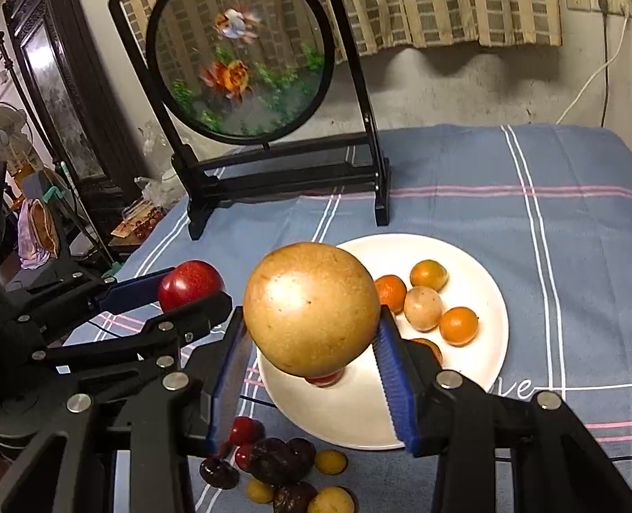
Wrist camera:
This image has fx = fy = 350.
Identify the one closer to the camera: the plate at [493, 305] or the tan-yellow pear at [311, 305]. That's the tan-yellow pear.
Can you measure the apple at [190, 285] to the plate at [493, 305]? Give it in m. Straight line: 0.280 metres.
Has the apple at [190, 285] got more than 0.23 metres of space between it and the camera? No
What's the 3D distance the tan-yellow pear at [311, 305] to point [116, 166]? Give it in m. Just about 1.685 metres.
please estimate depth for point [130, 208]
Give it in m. Roughly 1.401 metres.
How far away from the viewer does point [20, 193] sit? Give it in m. Somewhere near 1.745 metres.
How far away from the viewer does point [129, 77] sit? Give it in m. Estimated at 1.248 metres.
